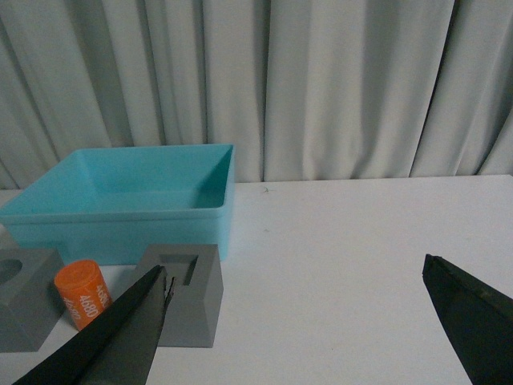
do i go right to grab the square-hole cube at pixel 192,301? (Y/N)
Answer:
N.
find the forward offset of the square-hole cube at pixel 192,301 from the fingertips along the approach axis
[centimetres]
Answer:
Still 15.1 cm.
